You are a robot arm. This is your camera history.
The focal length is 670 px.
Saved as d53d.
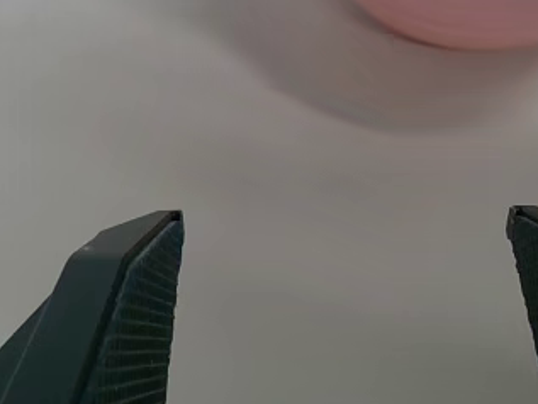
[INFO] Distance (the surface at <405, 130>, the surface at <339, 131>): 2.2 centimeters
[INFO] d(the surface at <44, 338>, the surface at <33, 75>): 22.0 centimeters
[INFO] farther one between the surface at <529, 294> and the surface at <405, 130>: the surface at <405, 130>
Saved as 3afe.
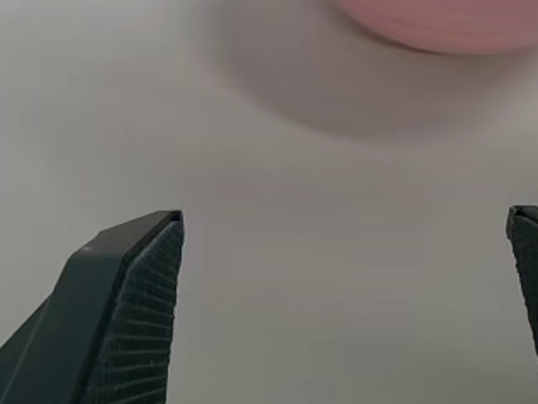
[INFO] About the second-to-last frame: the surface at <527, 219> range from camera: 9.7 centimeters
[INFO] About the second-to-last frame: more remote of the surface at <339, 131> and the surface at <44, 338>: the surface at <339, 131>
